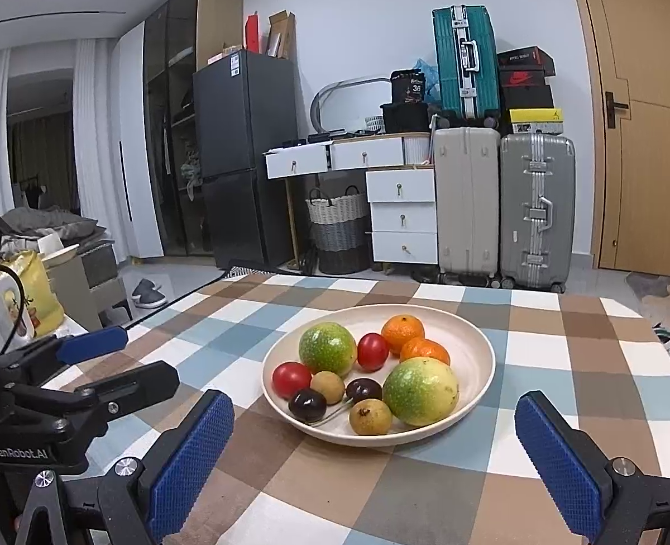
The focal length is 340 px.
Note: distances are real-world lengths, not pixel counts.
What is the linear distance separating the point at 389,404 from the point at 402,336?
0.089 metres

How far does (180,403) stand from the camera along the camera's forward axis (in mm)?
282

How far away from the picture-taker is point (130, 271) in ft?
9.512

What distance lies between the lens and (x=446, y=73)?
1.344m

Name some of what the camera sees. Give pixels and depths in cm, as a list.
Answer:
- cream plate [470,349]: 28.8 cm
- checked tablecloth [470,516]: 14.5 cm

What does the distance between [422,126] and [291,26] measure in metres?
1.403

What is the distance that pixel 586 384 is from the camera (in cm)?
22.3

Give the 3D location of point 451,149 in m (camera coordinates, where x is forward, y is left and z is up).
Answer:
(1.409, -0.510, 0.562)

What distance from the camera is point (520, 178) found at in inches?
50.51

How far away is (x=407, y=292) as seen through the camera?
1.524 feet

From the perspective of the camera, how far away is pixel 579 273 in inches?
61.38

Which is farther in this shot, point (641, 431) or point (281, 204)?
point (281, 204)

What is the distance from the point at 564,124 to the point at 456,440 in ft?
6.466

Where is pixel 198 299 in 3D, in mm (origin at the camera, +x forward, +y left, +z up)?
(540, 229, -42)

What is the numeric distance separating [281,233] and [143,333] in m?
1.746

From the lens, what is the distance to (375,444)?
0.628ft

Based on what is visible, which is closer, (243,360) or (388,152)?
(243,360)

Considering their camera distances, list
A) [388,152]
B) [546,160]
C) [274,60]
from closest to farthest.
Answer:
[546,160]
[388,152]
[274,60]
